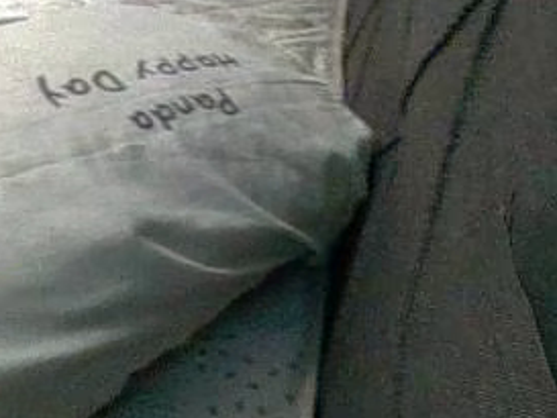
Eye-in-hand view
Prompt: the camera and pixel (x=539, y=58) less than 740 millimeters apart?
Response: Yes

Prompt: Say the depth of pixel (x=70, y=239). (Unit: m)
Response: It's roughly 0.426 meters from the lens.

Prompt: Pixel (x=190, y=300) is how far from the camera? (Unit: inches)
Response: The depth is 19.2 inches.

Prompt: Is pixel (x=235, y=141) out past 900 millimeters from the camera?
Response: No

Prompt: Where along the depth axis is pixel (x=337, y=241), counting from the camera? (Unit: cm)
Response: It's roughly 63.7 centimeters from the lens.

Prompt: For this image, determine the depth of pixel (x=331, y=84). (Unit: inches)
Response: I'd say 36.7 inches.

